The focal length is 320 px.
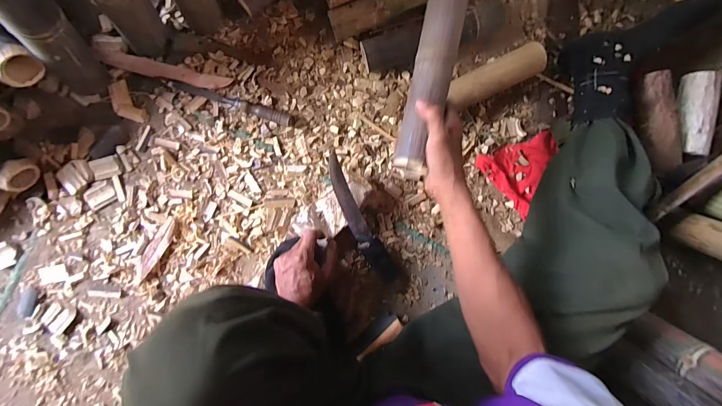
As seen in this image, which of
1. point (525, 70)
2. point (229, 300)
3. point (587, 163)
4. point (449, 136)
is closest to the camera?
point (229, 300)

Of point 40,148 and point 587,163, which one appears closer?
point 587,163

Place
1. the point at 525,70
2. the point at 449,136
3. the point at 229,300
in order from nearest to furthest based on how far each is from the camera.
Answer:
the point at 229,300 → the point at 449,136 → the point at 525,70

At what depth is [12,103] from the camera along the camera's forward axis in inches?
23.84

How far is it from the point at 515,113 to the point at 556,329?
41.3cm

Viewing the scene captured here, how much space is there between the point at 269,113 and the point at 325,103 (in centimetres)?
11.0

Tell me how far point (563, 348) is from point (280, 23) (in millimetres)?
718

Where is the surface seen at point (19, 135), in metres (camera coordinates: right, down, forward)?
(-0.650, -0.129, 0.617)

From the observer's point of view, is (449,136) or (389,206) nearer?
(449,136)

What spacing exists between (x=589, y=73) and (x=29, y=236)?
3.592ft

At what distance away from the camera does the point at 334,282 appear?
653 mm

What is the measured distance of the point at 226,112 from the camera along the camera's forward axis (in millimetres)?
634

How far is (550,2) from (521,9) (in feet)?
0.188

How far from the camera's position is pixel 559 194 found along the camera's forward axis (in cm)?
52.9

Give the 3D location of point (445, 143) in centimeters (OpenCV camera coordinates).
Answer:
(11.1, -7.8, 42.3)

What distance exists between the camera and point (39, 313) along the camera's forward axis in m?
0.633

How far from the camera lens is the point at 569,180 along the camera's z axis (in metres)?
0.526

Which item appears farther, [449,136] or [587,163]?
[587,163]

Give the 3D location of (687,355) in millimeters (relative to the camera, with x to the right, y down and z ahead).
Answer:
(490, 230, 486)

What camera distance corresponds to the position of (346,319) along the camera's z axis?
65.7cm

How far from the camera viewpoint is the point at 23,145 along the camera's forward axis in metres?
0.628

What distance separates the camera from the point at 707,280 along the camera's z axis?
0.666 m

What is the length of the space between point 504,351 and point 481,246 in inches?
5.12
